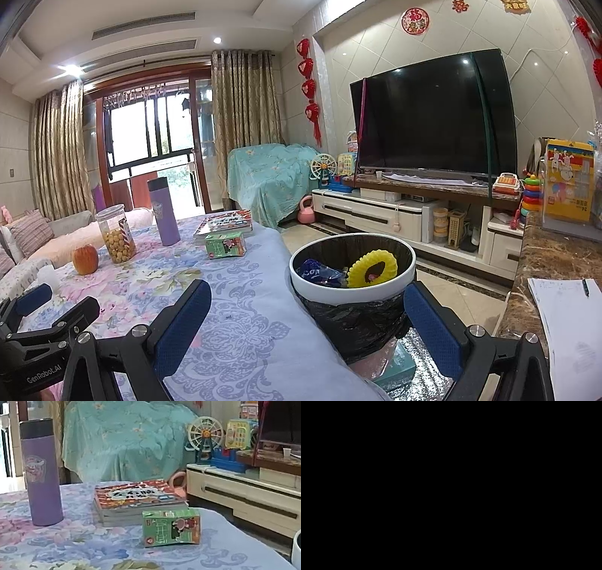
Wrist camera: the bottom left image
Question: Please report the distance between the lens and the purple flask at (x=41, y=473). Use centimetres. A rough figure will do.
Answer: The purple flask at (x=41, y=473) sits 52 centimetres from the camera.

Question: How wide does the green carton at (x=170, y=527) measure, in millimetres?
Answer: To fit around the green carton at (x=170, y=527), the fingers should spread 49 millimetres.

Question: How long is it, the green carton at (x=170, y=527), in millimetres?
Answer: Physically, the green carton at (x=170, y=527) is about 83 millimetres in length.

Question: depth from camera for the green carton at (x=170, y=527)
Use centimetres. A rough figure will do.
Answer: The green carton at (x=170, y=527) is at a depth of 46 centimetres.

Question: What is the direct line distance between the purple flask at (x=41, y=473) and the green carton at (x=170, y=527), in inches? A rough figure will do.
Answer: The purple flask at (x=41, y=473) and the green carton at (x=170, y=527) sit about 9 inches from each other.

